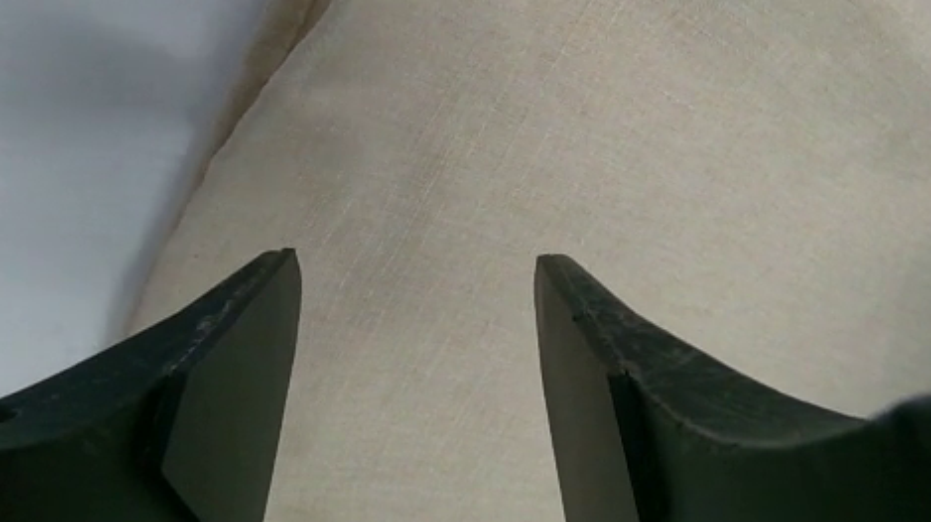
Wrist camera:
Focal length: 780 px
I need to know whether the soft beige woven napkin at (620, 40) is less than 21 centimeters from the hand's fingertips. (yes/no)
yes
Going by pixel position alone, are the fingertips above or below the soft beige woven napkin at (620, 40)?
below
